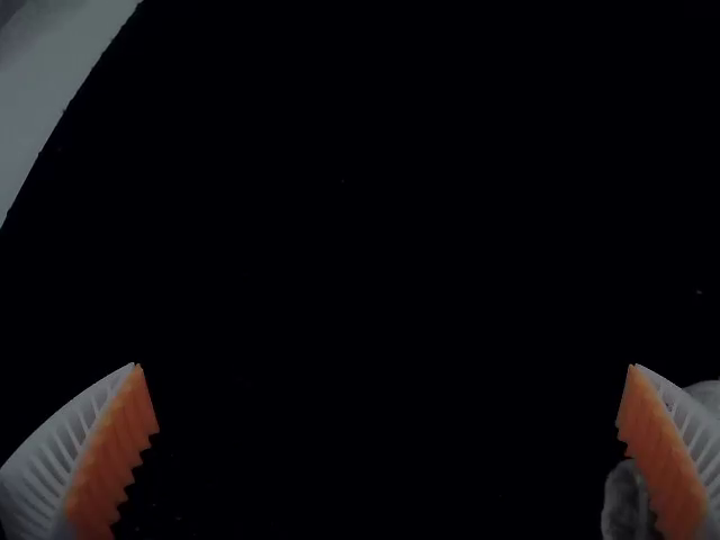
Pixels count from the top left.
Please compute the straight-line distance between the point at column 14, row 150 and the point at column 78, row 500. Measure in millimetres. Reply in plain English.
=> distance from the point at column 14, row 150 to the point at column 78, row 500 is roughly 310 millimetres
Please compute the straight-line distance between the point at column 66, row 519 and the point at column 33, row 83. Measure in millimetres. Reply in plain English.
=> distance from the point at column 66, row 519 to the point at column 33, row 83 is roughly 385 millimetres
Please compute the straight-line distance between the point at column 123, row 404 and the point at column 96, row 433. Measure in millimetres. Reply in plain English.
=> distance from the point at column 123, row 404 to the point at column 96, row 433 is roughly 11 millimetres
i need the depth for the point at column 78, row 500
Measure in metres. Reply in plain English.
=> The estimated depth of the point at column 78, row 500 from the camera is 0.089 metres.
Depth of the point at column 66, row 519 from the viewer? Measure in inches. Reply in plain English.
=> The distance from the camera to the point at column 66, row 519 is 3.3 inches.
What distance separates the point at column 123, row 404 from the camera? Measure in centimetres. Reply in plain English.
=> Seen from the camera, the point at column 123, row 404 lies at a depth of 11.2 centimetres.
